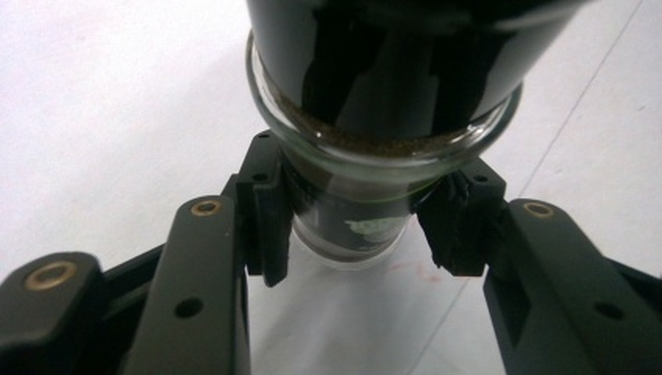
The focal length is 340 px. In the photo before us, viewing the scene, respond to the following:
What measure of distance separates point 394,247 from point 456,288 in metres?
0.03

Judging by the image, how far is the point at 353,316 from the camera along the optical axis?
12.0 cm

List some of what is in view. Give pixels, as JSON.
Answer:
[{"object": "small glass jar", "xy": [367, 147]}]

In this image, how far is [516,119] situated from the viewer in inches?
6.06

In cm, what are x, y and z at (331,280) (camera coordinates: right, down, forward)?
(0.0, 3.4, 12.5)

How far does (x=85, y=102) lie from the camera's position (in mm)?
153

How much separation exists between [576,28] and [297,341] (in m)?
0.20

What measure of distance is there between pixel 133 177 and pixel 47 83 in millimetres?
69

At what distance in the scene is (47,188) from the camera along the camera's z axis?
13.6 cm

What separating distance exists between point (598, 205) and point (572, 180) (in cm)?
1.4

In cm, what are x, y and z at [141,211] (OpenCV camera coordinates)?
(-7.5, 0.9, 13.3)

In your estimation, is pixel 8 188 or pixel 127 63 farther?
pixel 127 63

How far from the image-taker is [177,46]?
16.7 cm

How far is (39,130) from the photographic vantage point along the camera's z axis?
14.6 centimetres

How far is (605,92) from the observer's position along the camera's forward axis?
161 mm

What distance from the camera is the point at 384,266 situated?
127 millimetres

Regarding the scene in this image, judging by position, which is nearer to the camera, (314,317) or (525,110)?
(314,317)
